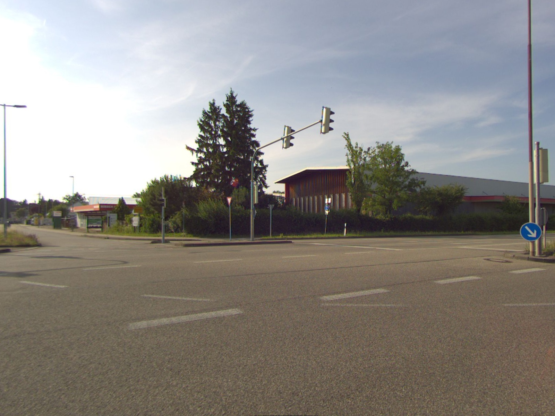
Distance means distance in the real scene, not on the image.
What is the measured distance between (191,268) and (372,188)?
37.8m

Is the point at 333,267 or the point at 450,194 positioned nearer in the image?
the point at 333,267

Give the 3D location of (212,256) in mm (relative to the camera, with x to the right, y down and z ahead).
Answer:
(-2130, 1546, 11356)

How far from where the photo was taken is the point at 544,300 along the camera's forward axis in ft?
18.5

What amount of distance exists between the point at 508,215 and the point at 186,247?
5421cm

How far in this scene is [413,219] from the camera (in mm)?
42346

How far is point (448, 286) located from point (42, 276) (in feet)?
27.8

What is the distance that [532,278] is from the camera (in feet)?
24.9

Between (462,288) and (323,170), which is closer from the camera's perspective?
(462,288)

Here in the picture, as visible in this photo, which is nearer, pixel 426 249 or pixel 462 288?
pixel 462 288

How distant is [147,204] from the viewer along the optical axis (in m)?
42.2

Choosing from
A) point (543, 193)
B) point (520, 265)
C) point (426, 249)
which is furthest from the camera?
point (543, 193)

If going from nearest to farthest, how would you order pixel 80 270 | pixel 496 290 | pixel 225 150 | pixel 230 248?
pixel 496 290 → pixel 80 270 → pixel 230 248 → pixel 225 150

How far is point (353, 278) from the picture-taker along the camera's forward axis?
7208 millimetres

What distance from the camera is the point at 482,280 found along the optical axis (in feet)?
23.7

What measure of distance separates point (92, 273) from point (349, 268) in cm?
598

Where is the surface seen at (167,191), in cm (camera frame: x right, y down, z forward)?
(-1084, -156, 3412)

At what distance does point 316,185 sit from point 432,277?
56.6 metres

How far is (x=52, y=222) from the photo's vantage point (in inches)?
2956

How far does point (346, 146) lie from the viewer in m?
40.1

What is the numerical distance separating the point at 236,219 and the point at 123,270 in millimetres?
24042

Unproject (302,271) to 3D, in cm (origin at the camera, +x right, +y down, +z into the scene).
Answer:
(59, 141, 791)

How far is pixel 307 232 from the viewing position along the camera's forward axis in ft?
98.2
